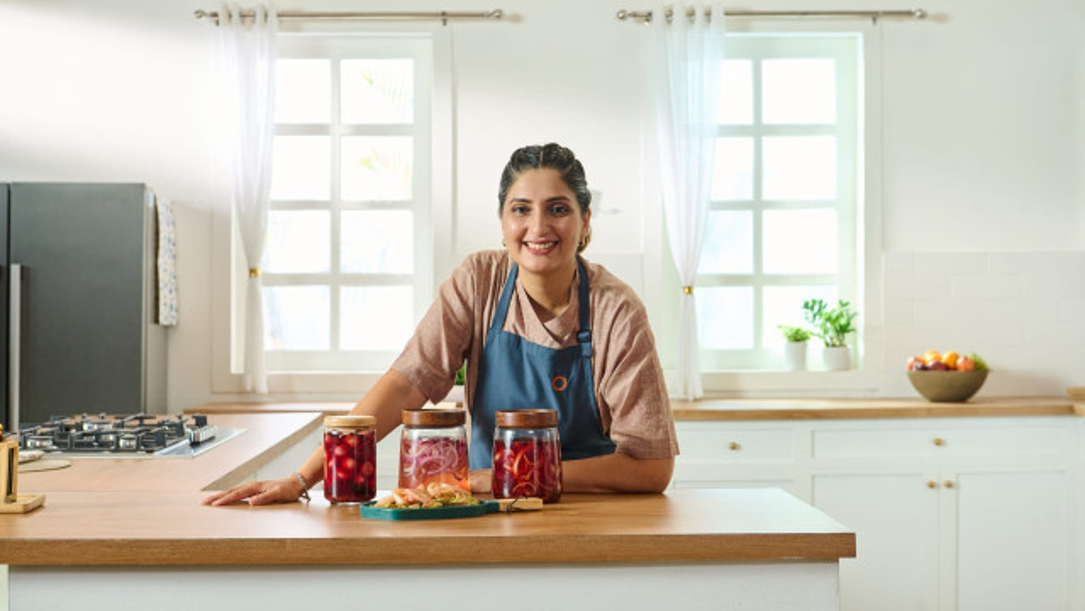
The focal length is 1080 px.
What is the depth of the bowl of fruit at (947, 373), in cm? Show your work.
Edges: (906, 373), (989, 373)
True size ≈ 33.0 cm
Apparent size = 989 − 906 = 83 px
Distance = focal length × true size ÷ apparent size = 1080 × 33.0 ÷ 83 = 429.4 cm
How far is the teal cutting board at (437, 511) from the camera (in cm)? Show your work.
Edges: (360, 513), (499, 509)
True size ≈ 20.3 cm
Apparent size = √((499 − 360)² + (513 − 509)²) = 139 px
Distance = focal length × true size ÷ apparent size = 1080 × 20.3 ÷ 139 = 157.7 cm
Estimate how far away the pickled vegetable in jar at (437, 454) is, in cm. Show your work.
Edges: (426, 408), (426, 485)
True size ≈ 12.1 cm
Apparent size = 485 − 408 = 77 px
Distance = focal length × true size ÷ apparent size = 1080 × 12.1 ÷ 77 = 169.7 cm
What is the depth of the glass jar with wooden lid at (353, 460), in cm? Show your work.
Edges: (349, 415), (349, 504)
True size ≈ 13.9 cm
Apparent size = 504 − 415 = 89 px
Distance = focal length × true size ÷ apparent size = 1080 × 13.9 ÷ 89 = 168.7 cm
